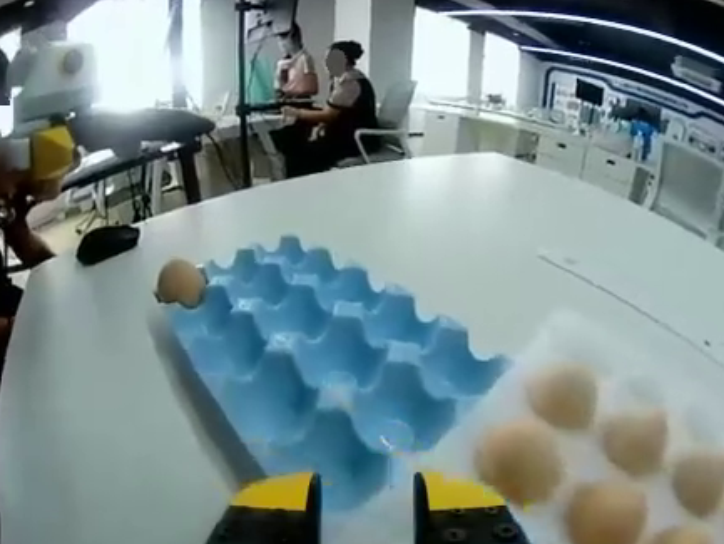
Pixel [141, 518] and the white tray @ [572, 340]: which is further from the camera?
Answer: The white tray @ [572, 340].
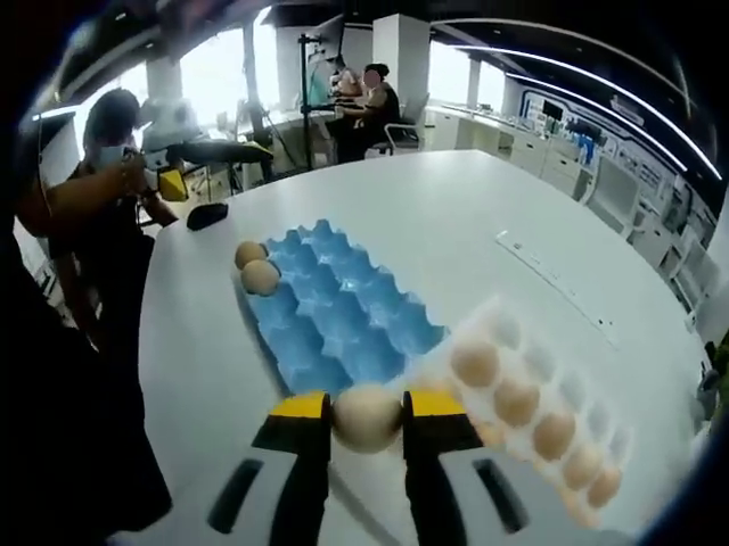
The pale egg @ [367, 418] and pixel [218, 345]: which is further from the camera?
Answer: Pixel [218, 345].
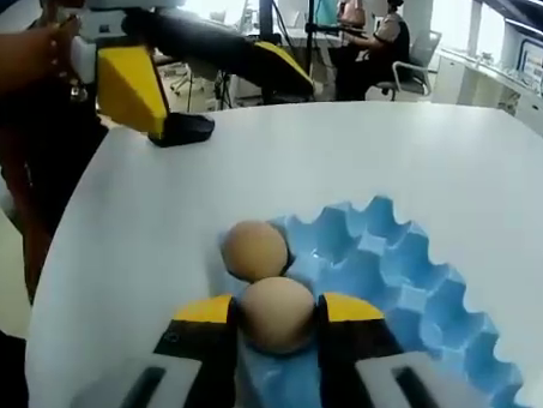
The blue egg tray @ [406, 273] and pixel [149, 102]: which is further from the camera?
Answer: The blue egg tray @ [406, 273].
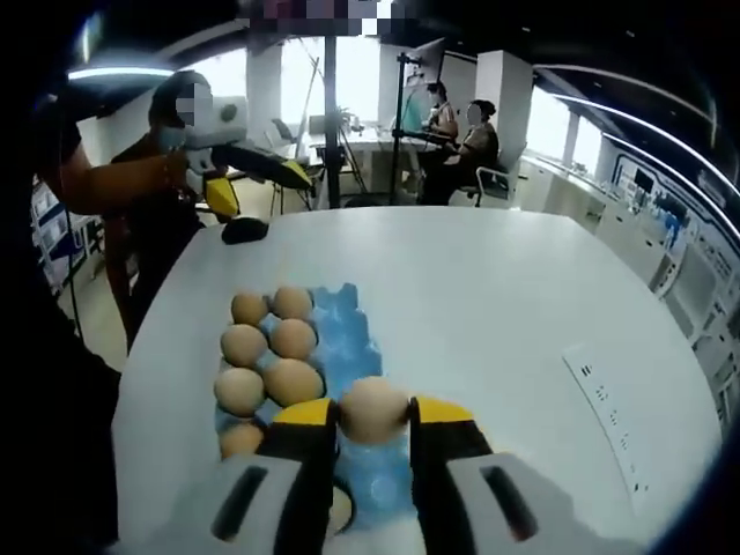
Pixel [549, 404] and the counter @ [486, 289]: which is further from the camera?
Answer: The counter @ [486, 289].
